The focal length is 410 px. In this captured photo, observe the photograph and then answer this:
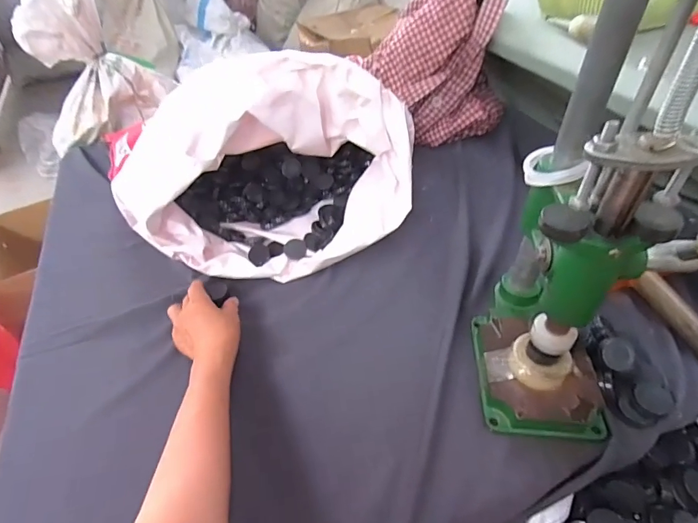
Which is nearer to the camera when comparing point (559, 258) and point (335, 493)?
point (559, 258)

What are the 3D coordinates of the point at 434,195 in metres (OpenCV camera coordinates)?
(0.148, -0.115, 0.724)

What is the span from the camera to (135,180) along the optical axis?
0.529 metres

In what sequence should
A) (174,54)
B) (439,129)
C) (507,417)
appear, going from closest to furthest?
(507,417)
(439,129)
(174,54)

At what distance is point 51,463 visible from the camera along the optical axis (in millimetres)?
437

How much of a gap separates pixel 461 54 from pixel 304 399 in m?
0.638

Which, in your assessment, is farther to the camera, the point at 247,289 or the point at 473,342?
the point at 247,289

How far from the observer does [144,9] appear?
1.954m

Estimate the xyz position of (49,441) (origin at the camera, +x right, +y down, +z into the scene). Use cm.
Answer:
(-34.6, 20.7, 44.9)

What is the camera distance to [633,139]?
0.282m

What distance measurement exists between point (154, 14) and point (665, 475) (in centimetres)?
246.5

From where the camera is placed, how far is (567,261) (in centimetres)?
34.8

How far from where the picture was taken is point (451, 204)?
27.27 inches

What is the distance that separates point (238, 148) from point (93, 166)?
49.6cm

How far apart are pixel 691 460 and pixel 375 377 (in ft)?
1.130

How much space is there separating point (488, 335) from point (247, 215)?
41.9 centimetres

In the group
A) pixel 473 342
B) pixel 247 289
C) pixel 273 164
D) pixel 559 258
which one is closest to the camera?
pixel 559 258

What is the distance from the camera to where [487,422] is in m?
0.447

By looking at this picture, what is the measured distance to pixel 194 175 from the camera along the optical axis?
501mm

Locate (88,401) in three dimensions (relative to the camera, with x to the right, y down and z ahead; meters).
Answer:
(-0.329, 0.177, 0.495)

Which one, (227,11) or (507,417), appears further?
(227,11)

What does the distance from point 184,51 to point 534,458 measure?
241.0 cm

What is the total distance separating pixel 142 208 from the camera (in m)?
0.532
